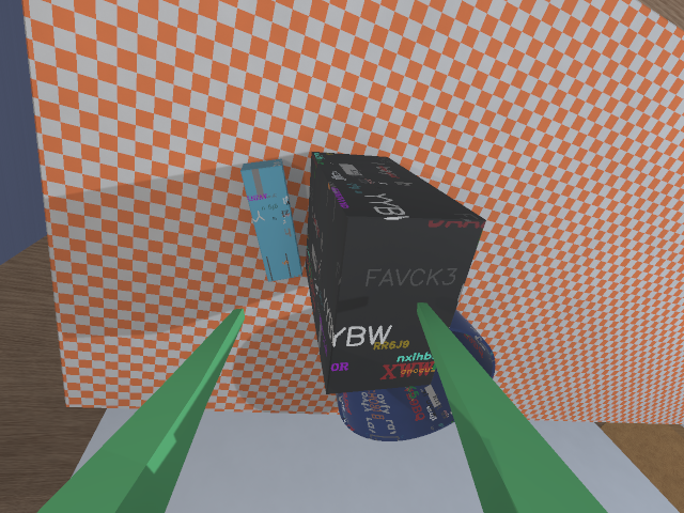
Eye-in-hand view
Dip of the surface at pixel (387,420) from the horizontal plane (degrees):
88
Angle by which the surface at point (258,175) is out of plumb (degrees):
89
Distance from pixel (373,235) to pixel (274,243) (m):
0.167
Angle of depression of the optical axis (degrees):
59
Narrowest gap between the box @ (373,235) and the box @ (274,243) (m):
0.006
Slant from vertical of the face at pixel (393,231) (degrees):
90
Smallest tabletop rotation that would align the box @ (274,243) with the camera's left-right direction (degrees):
85
